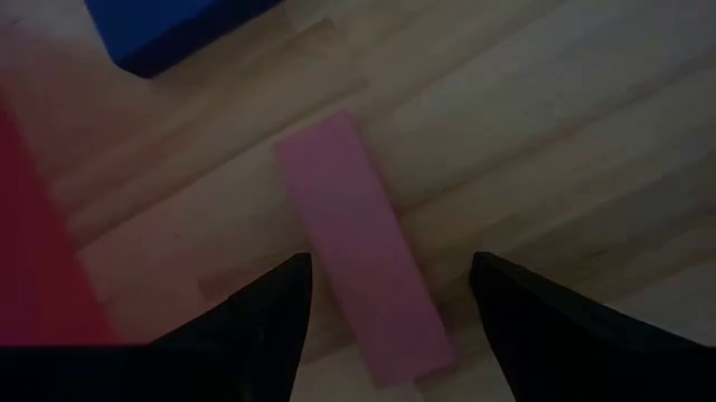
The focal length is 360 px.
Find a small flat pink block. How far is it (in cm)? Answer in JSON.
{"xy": [358, 280], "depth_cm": 10.2}
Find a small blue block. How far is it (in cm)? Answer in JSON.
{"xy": [169, 28], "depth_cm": 10.7}
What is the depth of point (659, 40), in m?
0.098
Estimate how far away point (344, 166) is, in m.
0.103
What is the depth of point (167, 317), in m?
0.120
